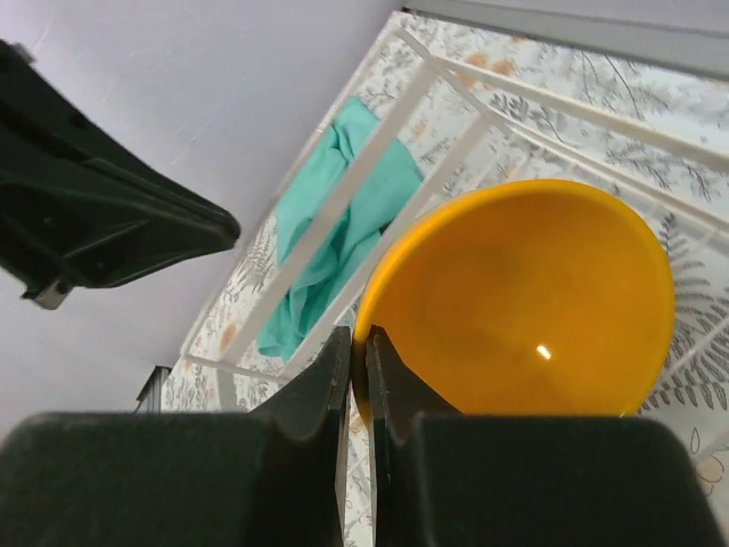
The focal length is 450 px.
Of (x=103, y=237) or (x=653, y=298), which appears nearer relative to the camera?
(x=653, y=298)

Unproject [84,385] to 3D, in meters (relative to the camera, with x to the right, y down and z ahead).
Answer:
(-0.503, 0.192, 0.795)

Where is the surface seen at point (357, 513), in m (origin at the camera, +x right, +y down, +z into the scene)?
(-0.006, 0.171, 0.325)

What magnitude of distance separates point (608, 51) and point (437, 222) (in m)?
0.272

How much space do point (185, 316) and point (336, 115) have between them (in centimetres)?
45.9

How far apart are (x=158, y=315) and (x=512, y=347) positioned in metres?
0.712

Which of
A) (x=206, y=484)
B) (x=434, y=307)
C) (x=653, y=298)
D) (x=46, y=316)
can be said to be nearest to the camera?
(x=206, y=484)

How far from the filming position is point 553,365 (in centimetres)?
17.3

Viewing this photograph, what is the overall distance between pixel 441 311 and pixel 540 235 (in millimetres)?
46

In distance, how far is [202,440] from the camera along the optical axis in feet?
0.108

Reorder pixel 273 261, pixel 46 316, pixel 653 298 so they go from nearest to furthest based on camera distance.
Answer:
pixel 653 298, pixel 273 261, pixel 46 316

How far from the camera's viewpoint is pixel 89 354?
0.761 metres

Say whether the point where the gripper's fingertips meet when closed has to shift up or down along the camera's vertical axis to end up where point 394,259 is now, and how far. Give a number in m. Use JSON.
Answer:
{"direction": "up", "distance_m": 0.025}

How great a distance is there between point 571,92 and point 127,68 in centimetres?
52.0

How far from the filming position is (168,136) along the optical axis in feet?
2.000

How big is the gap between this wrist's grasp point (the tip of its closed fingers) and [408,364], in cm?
3.1

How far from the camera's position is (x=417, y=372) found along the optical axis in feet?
0.567

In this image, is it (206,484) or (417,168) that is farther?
(417,168)

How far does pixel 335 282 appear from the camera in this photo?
0.426 m

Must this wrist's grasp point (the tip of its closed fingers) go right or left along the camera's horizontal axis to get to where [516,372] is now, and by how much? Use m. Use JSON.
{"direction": "right", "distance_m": 0.061}

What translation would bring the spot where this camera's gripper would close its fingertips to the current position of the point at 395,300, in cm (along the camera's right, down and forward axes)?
(1.2, -1.1, 1.2)

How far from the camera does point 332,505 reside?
0.062 m

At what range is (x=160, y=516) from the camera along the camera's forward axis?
0.030 m

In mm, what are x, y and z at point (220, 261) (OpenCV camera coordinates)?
(-239, -28, 740)

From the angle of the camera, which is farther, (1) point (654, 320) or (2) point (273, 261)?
(2) point (273, 261)

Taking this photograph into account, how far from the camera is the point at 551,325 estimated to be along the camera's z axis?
172 millimetres

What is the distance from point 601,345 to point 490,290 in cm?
4.4
